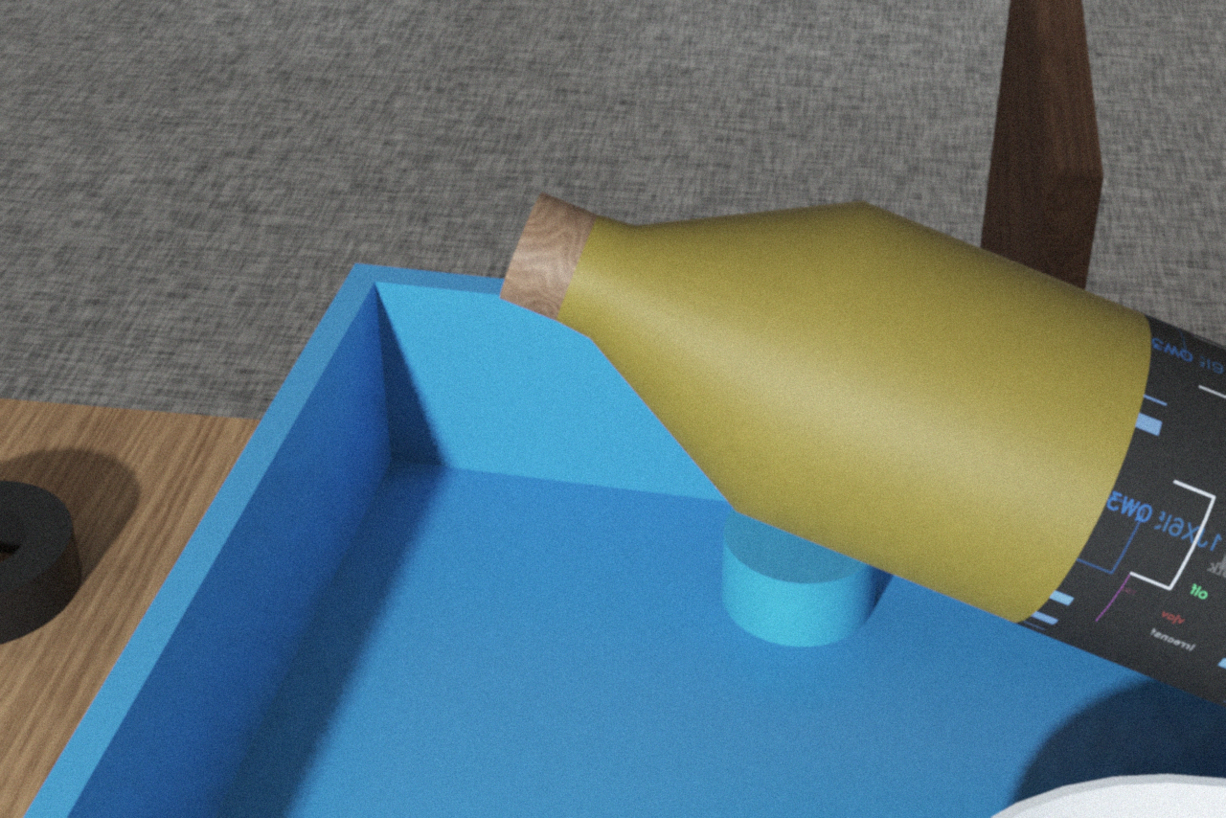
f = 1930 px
From the camera's point of view, is the cylinder at x=792, y=585 more than 70 cm away? True or false?
Answer: False
how far point x=322, y=794 from point x=239, y=48
Answer in cm. Tell me briefly.
Answer: Measured in 3D, the distance from point x=322, y=794 to point x=239, y=48 is 268.9 cm.
Can you tell how far point x=322, y=794 is from the camera, in cm? Tell me briefly.
Answer: Looking through the camera, point x=322, y=794 is about 53.8 cm away.
What is the distance between the camera and the bottle at x=922, y=412, in cm? Tell me briefly.
Answer: The bottle at x=922, y=412 appears at a camera distance of 46.3 cm.
